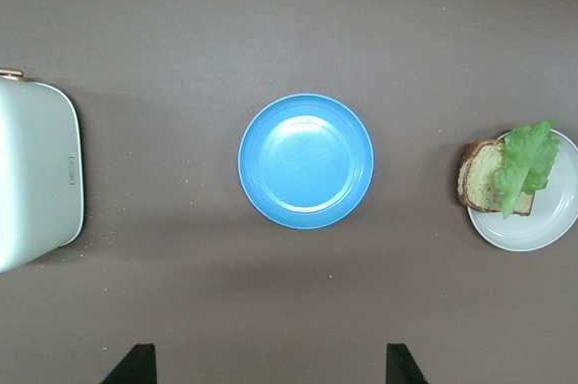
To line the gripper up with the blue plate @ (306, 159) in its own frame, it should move 0.9 inches to the right and 3.7 inches up.
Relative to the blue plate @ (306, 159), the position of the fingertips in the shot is lower.
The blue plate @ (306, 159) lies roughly 17.5 inches from the fingertips.
